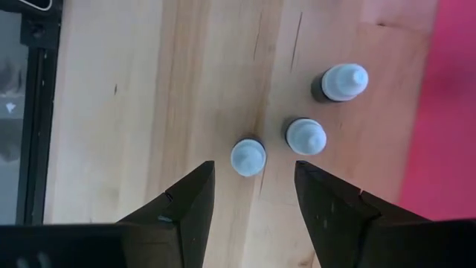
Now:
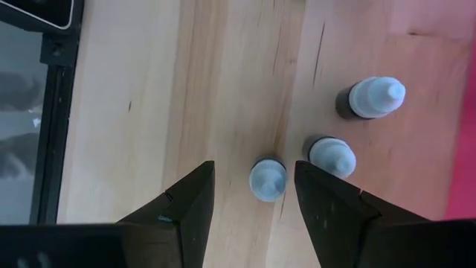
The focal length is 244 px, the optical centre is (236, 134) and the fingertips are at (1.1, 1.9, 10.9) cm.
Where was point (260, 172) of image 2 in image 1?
[241, 151]
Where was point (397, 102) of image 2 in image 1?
[360, 87]
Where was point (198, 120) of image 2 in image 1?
[182, 104]
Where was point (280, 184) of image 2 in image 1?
[258, 161]
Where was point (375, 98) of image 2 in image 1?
[342, 83]
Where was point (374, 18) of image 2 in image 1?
[347, 9]
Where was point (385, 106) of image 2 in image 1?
[351, 91]
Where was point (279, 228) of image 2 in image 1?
[259, 203]
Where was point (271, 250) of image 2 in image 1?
[252, 222]
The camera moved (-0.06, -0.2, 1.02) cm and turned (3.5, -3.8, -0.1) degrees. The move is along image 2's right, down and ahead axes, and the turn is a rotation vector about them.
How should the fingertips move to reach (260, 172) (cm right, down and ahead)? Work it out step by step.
In image 1: (241, 151)
Lens distortion: small
With the camera's turn undone = (241, 151) rotated by (-3.5, 3.8, 0.1) degrees = (257, 166)
Parallax in y = 166 − 172 = -6 px, too small to triangulate
Depth by eye ≈ 10.8 cm
Right of the camera = (x − centre x) × depth ÷ focal length = (260 − 236) × 10.8 ÷ 244 = 1.1 cm
Down from the camera = (y − centre y) × depth ÷ focal length = (172 − 134) × 10.8 ÷ 244 = 1.7 cm
Offset = (right, down, depth) − fingertips = (1.1, 1.7, 10.8) − (1.1, 1.9, 10.9) = (0.0, -0.2, -0.1) cm
Between the fingers? yes
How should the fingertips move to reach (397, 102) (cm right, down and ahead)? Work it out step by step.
In image 1: (360, 87)
Lens distortion: small
With the camera's turn undone = (360, 87) rotated by (-3.5, 3.8, 0.1) degrees = (380, 101)
Parallax in x = 380 − 397 = -17 px
Pixels from centre = 380 − 236 = 144 px
Depth = (focal length × move right − pixels from centre × move ahead) ÷ parallax = (244 × (-0.06) − 144 × 1.02) ÷ (-17) = (-14.64 − 146.88) ÷ (-17) = -161.52 ÷ (-17) = 9.5 cm
Right of the camera = (x − centre x) × depth ÷ focal length = (397 − 236) × 9.5 ÷ 244 = 6.3 cm
Down from the camera = (y − centre y) × depth ÷ focal length = (102 − 134) × 9.5 ÷ 244 = -1.2 cm
Offset = (right, down, depth) − fingertips = (6.3, -1.2, 9.5) − (1.1, 1.9, 10.9) = (5.2, -3.1, -1.4) cm
Between the fingers? no
